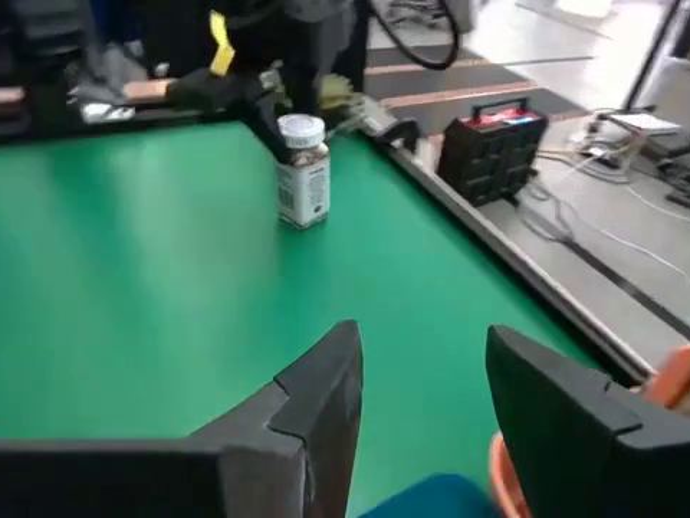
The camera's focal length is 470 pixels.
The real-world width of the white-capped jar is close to 5 centimetres.
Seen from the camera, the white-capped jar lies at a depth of 46 centimetres.
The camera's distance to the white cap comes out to 43 centimetres.
